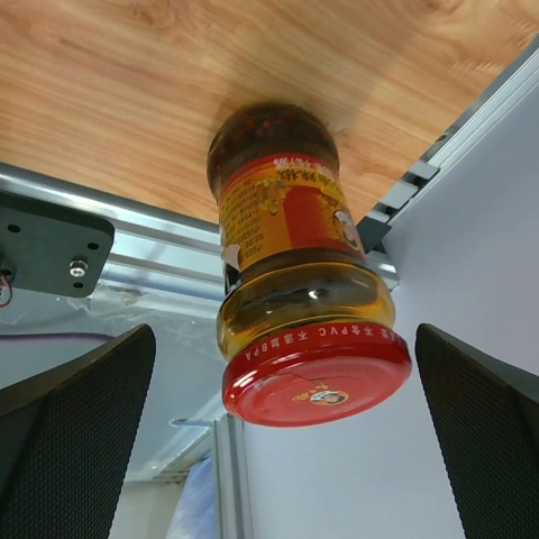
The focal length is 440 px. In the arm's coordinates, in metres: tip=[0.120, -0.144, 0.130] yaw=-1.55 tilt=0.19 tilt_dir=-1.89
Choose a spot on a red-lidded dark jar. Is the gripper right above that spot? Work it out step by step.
Red-lidded dark jar: pixel (313, 353)
Going straight down, the gripper lands at: (285, 326)
Error right in the picture ≈ 0.005 m
Error up in the picture ≈ 0.013 m, ignoring height (the point only appears below the landing spot because of the viewpoint)
Picture right, in the arm's axes = (cos(yaw), sin(yaw)) = (cos(-1.55), sin(-1.55)) = (0.021, -1.000)
Picture up, in the arm's axes = (-sin(yaw), cos(yaw)) = (1.000, 0.021)
Move = error right * picture right + error up * picture up = 0.005 * (0.021, -1.000) + 0.013 * (1.000, 0.021) = (0.013, -0.005) m
Target = tip + move = (0.120, -0.144) + (0.013, -0.005) = (0.133, -0.149) m
Distance to move = sqrt(0.013^2 + (-0.005)^2) = 0.014 m
Lined up (within 0.02 m)? 0.014 < 0.02, so yes
